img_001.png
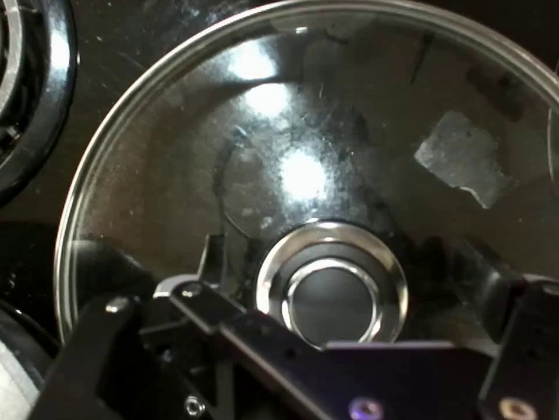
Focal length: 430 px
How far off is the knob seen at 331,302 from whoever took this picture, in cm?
roughly 17.2 cm

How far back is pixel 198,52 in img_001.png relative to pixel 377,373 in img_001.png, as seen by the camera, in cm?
roughly 11.6 cm

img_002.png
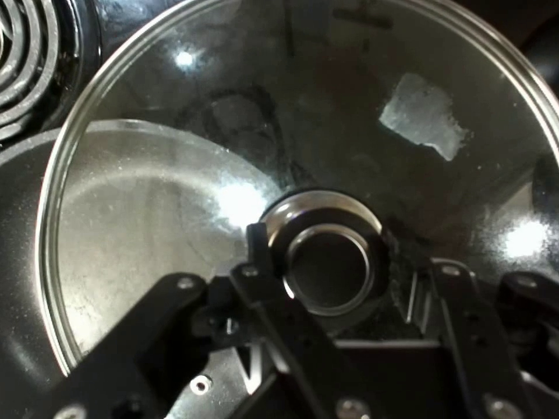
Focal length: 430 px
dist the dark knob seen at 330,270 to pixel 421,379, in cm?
roughly 7.2 cm

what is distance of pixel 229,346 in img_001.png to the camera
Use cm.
roughly 8.9 cm

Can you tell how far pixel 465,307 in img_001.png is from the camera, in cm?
roughly 19.6 cm

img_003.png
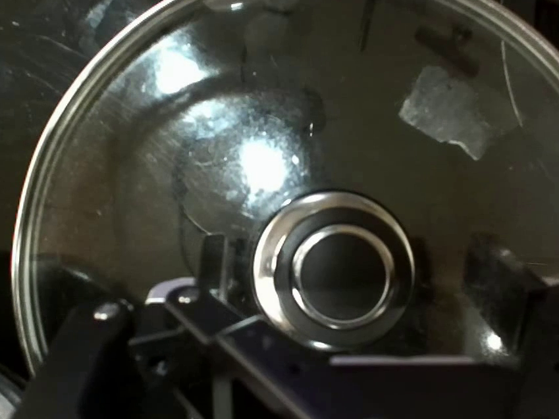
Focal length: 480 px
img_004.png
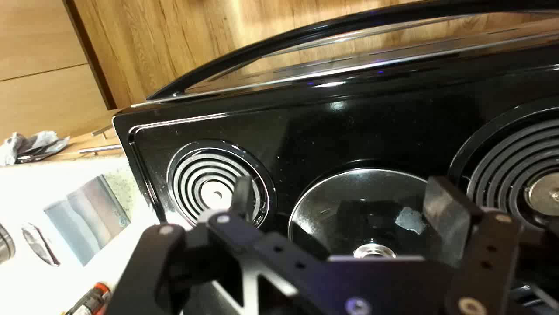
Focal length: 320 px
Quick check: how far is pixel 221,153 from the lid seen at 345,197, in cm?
roughly 19.0 cm

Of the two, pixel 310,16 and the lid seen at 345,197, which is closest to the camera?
the lid seen at 345,197

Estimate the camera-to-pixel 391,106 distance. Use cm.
roughly 39.2 cm

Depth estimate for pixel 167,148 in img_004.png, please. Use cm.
roughly 50.0 cm

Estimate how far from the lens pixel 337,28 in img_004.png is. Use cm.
roughly 43.0 cm

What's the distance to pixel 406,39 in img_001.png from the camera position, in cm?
roughly 19.8 cm

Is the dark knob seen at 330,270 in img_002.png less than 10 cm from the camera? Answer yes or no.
no

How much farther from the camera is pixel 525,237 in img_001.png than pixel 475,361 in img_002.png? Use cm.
11.3 cm

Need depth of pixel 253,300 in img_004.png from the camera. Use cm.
roughly 10.0 cm

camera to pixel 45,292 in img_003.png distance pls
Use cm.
roughly 20.7 cm

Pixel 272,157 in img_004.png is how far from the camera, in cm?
roughly 46.1 cm

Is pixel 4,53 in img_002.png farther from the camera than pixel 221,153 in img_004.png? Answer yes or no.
no

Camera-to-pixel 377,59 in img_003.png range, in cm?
roughly 21.8 cm

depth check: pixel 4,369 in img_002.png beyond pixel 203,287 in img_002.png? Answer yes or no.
yes

